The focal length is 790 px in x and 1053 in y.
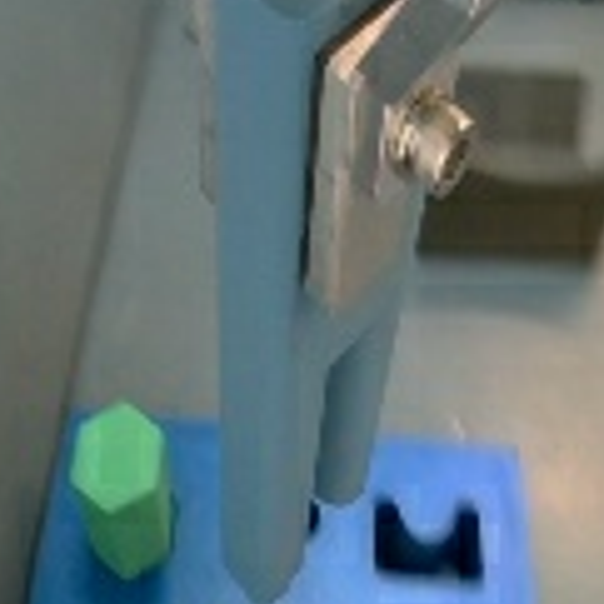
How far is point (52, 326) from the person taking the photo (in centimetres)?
45.5

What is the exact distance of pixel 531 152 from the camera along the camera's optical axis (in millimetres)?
562

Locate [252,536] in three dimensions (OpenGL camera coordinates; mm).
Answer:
(-14, -49, -213)

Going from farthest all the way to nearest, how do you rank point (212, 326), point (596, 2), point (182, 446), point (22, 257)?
point (596, 2) > point (212, 326) > point (22, 257) > point (182, 446)

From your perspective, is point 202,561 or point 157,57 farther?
point 157,57

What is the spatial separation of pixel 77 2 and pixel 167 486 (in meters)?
0.321

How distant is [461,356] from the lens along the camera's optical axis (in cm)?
48.3

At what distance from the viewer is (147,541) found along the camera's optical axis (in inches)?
13.33

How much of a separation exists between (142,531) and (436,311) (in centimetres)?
23.7

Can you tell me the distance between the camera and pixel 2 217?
447 millimetres

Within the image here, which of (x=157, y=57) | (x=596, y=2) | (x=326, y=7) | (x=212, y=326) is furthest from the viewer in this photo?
(x=596, y=2)

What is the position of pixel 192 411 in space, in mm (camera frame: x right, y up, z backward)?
(-65, -49, -455)

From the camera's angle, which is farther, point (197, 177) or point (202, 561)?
point (197, 177)

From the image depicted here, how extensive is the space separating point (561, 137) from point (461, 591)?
297 mm

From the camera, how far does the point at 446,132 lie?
114 millimetres

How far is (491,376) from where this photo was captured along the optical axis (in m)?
0.476

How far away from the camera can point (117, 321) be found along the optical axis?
486 mm

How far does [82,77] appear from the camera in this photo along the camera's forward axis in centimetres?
53.8

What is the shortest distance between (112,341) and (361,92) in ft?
1.271

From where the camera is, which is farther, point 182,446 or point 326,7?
point 182,446

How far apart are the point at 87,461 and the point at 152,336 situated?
162 mm

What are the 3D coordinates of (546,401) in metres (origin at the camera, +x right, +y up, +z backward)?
(0.143, -0.045, -0.469)

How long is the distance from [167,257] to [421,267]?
16.6 centimetres
